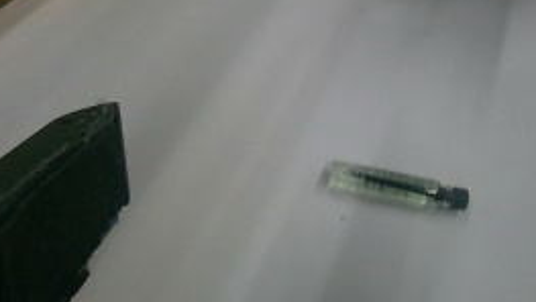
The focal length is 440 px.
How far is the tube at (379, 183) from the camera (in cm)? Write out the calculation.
Physical span ≈ 5.5 cm
Endpoints: (324, 172), (468, 203)
Span in the image = sqrt((468 - 324)^2 + (203 - 172)^2) = 147 px
Distance from the camera = focal length * physical span / span in the image = 440 * 5.5 / 147 = 16.5 cm
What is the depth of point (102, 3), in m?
0.224
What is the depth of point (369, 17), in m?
0.233
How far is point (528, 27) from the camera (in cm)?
23.7
